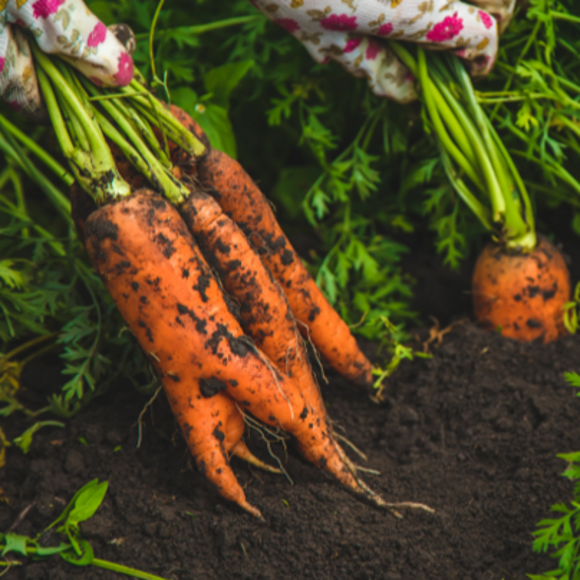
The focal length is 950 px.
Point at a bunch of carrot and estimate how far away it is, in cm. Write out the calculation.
Pixel: (201, 279)
Opposite edges: (33, 46), (391, 507)
Size in pixels = sqrt((391 - 33)^2 + (507 - 46)^2) = 584 px
Physical size ≈ 26.0 cm
Depth = focal length * physical size / size in pixels = 950 * 26.0 / 584 = 42.3 cm
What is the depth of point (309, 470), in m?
0.441
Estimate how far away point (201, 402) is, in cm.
42.4
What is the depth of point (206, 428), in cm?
42.2
